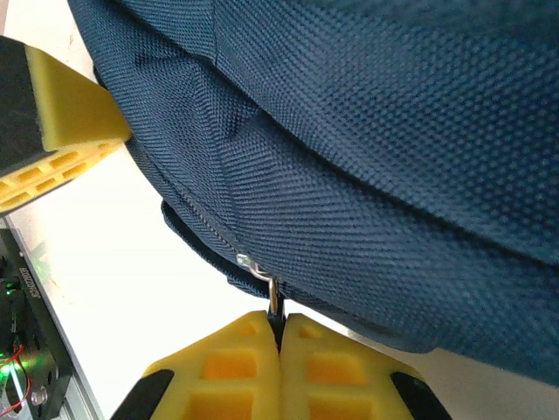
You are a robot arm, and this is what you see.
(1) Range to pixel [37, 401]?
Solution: ~27.1 centimetres
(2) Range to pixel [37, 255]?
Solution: ~29.6 centimetres
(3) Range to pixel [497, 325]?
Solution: ~4.8 centimetres
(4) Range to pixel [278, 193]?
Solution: ~6.8 centimetres
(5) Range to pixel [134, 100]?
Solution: ~9.7 centimetres
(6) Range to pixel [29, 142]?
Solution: ~10.5 centimetres
